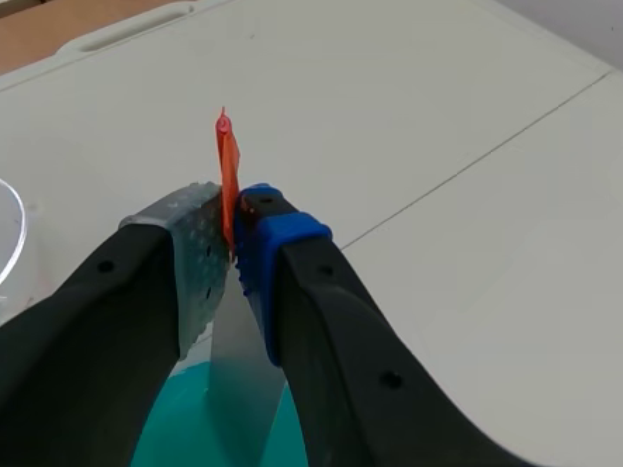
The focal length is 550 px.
quick check: the blue solution at pixel (186,457) or the spot at (170,66) closer to cam?
(1) the spot at (170,66)
(2) the blue solution at pixel (186,457)
Answer: (2) the blue solution at pixel (186,457)
Along the viewing direction, how far away is the spot at (30,45)?
(1) 743 millimetres
(2) 530 millimetres
Answer: (1) 743 millimetres
How far does the camera sit from the spot at (574,38)?
(1) 1455 millimetres
(2) 912 millimetres
(3) 572 millimetres
(4) 359 millimetres
Answer: (3) 572 millimetres
Which is the closer of the two, the spot at (530,17) or the spot at (248,258)?
(1) the spot at (248,258)
(2) the spot at (530,17)
Answer: (1) the spot at (248,258)
depth of the spot at (581,193)
(1) 757 millimetres
(2) 353 millimetres
Answer: (2) 353 millimetres
From where this photo was taken, how far away is the spot at (280,123)?
(1) 861 millimetres
(2) 379 millimetres
(3) 571 millimetres
Answer: (2) 379 millimetres
How far would I have to move to get from the spot at (581,193) to the blue solution at pixel (186,457) in a straight line?
(1) 280 millimetres
(2) 163 millimetres
Answer: (1) 280 millimetres
